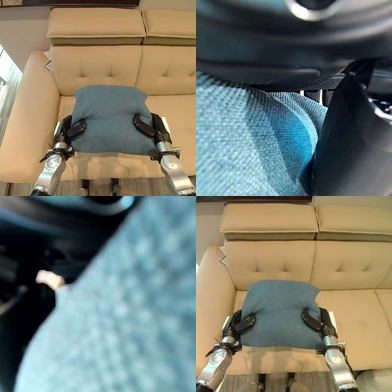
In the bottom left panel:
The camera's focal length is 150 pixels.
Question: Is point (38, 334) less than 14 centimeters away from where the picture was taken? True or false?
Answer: True.

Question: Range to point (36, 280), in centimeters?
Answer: 7.2 centimeters.

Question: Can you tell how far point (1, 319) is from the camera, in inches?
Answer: 2.4 inches.

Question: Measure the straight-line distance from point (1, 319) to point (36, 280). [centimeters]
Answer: 2.1 centimeters.

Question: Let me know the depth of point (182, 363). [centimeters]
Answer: 3.5 centimeters.

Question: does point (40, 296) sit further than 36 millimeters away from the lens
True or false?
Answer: True.

